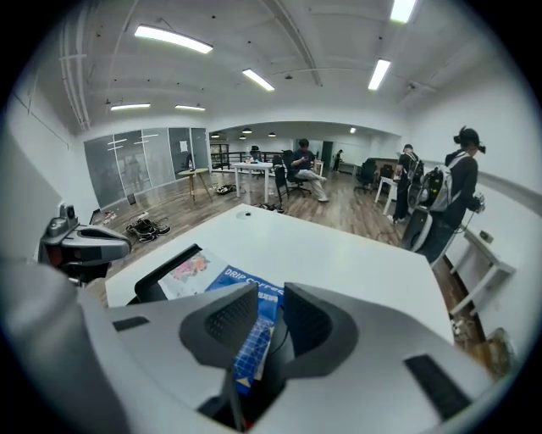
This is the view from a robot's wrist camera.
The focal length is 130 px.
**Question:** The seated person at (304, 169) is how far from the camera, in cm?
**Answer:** ~261.4 centimetres.

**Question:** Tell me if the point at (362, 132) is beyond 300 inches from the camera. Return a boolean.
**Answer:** False

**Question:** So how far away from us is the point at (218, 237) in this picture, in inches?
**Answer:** ~15.0 inches.

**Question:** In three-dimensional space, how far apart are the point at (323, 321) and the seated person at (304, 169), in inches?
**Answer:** ~113.5 inches.

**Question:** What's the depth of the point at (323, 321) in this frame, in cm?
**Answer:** ~5.8 centimetres.

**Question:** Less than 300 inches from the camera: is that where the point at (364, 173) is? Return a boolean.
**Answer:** True

